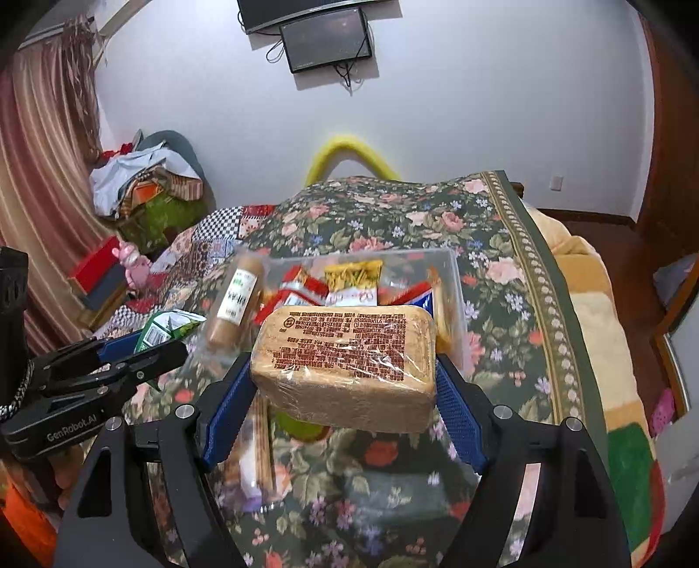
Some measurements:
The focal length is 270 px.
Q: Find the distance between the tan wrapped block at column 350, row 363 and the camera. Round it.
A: 0.10 m
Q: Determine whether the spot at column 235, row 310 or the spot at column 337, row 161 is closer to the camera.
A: the spot at column 235, row 310
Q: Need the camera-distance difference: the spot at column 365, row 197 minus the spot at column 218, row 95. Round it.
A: -0.47 m
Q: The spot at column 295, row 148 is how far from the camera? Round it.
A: 1.30 m
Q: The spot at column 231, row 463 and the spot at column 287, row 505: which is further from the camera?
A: the spot at column 231, row 463
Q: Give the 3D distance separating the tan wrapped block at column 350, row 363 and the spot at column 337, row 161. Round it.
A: 1.41 m
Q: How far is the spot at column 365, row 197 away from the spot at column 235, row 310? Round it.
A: 0.47 m
